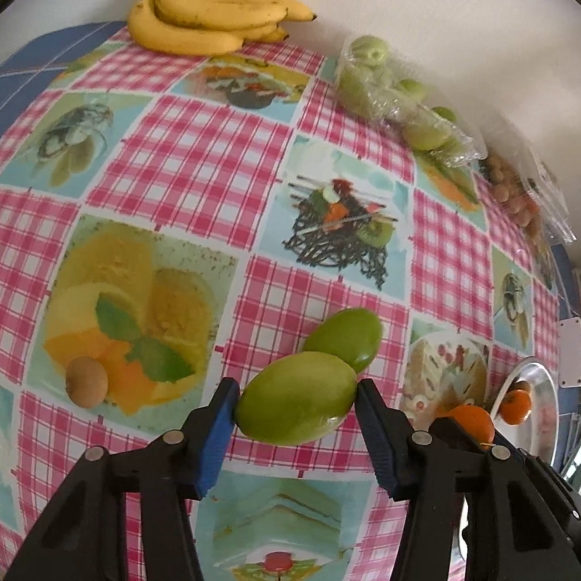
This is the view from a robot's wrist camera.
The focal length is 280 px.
[request] Moving sideways at a steady speed, the tangerine at (x=515, y=409) would exit the picture quickest by heading which way, right or left?
[reply] Right.
[request] To slide the tangerine at (x=515, y=409) toward the green fruit at (x=300, y=397), which way should I push it, right or left, from the camera's view?
[reply] Left.
